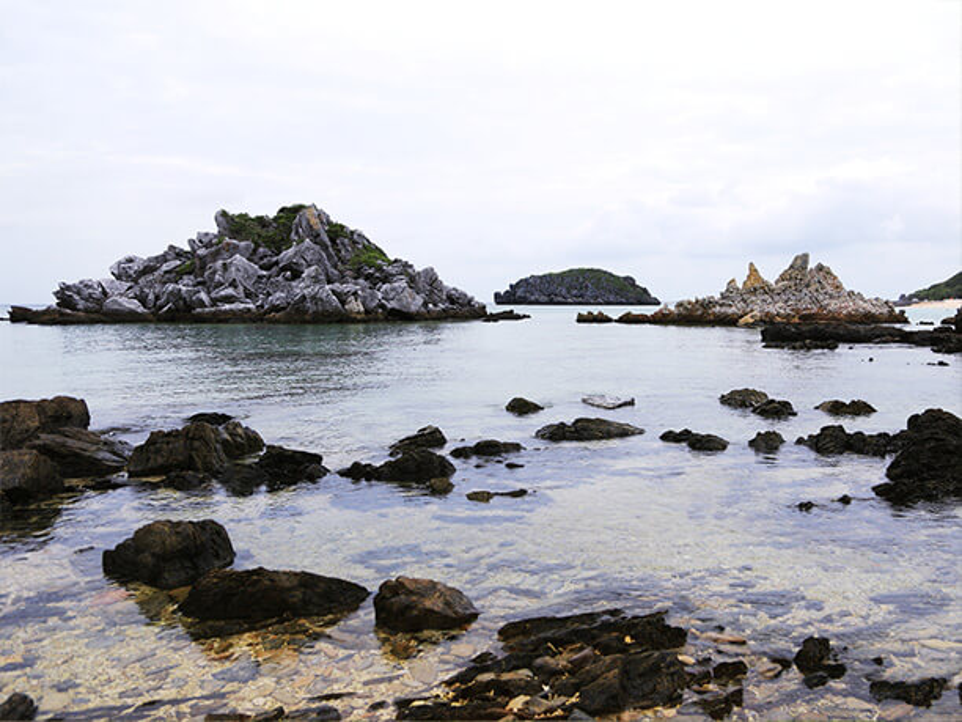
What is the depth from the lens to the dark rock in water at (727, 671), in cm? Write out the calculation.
Edge pixels: (711, 673), (748, 669)
Physical span across the line of sight ≈ 38.7 cm
Span in pixels = √((748 − 711)² + (673 − 669)²) = 37 px
Focal length ≈ 650 px
Distance = focal length × physical span / span in pixels = 650 × 38.7 / 37 = 679.9 cm
